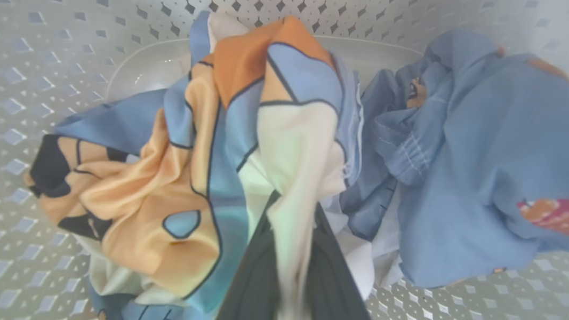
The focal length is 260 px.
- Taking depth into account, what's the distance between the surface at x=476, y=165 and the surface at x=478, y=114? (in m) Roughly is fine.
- ~0.02 m
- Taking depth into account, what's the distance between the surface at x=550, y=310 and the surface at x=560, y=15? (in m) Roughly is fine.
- ~0.15 m
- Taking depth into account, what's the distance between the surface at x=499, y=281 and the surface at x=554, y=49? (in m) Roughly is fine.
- ~0.14 m
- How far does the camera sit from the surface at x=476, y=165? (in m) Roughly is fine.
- ~0.09 m
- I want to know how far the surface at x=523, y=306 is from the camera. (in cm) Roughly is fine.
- ~14 cm
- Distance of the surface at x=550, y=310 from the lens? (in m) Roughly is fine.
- ~0.13 m
